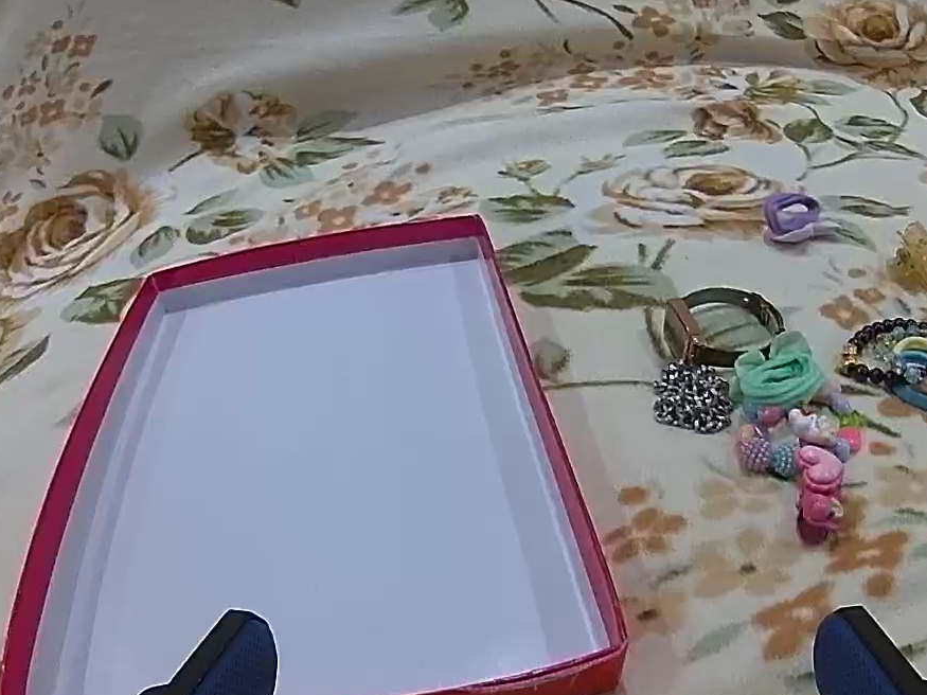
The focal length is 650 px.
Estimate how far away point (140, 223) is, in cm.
46.8
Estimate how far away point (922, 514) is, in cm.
21.6
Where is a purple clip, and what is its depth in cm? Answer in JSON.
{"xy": [790, 217], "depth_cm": 37.1}
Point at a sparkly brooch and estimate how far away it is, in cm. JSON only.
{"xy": [690, 397], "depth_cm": 29.0}
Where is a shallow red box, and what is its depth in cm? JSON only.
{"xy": [323, 466], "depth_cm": 26.7}
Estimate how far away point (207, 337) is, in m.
0.338
